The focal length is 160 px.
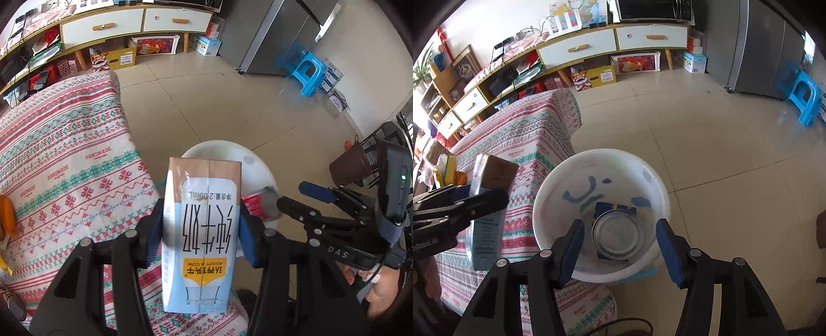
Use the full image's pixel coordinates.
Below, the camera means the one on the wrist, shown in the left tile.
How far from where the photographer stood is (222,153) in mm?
289

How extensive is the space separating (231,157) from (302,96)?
1.596 metres

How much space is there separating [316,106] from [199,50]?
4.465 ft

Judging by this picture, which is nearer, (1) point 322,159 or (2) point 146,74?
(2) point 146,74

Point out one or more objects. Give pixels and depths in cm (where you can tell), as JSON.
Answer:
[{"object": "can", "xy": [258, 205]}, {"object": "white bin", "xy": [258, 165], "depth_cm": 27.9}, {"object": "patterned cloth", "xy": [64, 145], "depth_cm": 17.4}]

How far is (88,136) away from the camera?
0.641 ft

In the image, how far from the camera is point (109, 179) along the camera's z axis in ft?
0.591

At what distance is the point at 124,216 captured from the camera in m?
0.166

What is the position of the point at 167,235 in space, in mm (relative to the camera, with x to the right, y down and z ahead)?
(-20, 46, 92)

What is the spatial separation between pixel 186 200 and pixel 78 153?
0.615 ft

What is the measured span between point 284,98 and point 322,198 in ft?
4.036

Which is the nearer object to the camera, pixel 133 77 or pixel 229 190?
pixel 229 190

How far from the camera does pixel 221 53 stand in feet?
3.583

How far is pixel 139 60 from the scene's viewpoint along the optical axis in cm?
84.2

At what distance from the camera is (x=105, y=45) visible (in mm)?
657

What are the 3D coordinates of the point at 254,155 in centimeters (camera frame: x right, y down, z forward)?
(10.1, -1.3, 28.1)

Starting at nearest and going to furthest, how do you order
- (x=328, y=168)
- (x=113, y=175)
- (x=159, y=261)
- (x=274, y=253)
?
(x=274, y=253) < (x=159, y=261) < (x=113, y=175) < (x=328, y=168)

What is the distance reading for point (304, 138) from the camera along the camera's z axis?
3.003 feet
